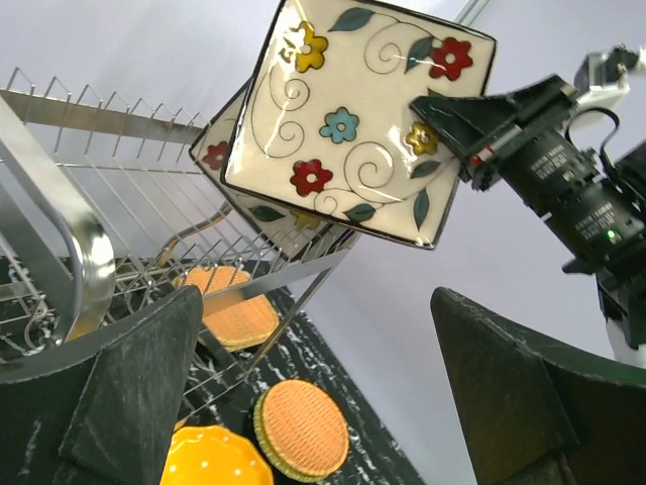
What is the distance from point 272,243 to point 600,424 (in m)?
0.426

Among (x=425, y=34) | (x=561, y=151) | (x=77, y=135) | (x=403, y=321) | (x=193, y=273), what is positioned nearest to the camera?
(x=561, y=151)

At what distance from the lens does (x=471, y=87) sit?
364 millimetres

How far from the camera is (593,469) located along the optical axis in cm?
6.6

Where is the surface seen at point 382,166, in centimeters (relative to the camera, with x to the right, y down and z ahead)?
(5.4, -7.5, 37.0)

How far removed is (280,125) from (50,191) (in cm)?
21.7

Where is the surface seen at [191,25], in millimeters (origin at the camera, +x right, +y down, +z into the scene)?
(-186, -308, 544)

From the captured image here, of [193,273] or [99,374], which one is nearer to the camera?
[99,374]

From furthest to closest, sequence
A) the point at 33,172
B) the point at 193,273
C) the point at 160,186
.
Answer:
the point at 193,273 > the point at 160,186 > the point at 33,172

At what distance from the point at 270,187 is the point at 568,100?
0.848 feet

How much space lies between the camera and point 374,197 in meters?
0.364

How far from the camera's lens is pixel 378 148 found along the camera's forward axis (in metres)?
0.372

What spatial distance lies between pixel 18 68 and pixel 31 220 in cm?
34.5

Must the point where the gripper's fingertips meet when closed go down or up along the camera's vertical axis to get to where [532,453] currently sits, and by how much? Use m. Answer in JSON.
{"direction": "down", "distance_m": 0.023}

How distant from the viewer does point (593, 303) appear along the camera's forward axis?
693mm

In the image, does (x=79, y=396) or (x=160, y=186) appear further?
(x=160, y=186)

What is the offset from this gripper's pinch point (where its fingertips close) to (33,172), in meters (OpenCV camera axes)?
(-0.152, -0.058, 0.057)

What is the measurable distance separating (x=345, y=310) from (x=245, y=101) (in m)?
0.694

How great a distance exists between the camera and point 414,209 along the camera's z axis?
0.359 meters

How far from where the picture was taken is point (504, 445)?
92 mm

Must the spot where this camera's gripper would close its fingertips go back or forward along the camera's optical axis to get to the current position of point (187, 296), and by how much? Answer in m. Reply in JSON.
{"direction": "back", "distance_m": 0.019}

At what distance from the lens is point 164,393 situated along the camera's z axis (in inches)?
4.35

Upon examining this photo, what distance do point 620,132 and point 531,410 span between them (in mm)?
767

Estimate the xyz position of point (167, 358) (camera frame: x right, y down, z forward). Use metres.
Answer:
(-0.045, 0.032, 0.112)

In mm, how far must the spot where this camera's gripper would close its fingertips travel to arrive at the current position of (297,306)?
451

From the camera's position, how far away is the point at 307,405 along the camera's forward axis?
748 mm

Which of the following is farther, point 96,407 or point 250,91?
point 250,91
